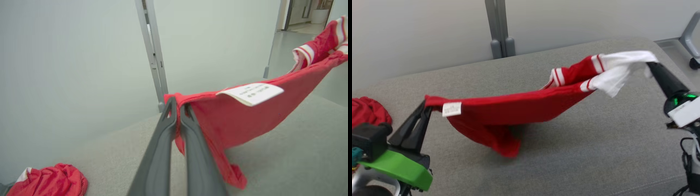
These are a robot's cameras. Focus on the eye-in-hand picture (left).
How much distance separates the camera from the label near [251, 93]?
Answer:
around 8.5 cm
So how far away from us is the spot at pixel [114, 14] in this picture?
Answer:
around 56.9 cm
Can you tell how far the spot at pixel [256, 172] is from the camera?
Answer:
around 30.8 cm
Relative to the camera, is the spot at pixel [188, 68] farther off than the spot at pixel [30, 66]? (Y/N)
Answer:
Y
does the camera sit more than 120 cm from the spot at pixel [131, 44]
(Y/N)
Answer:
N
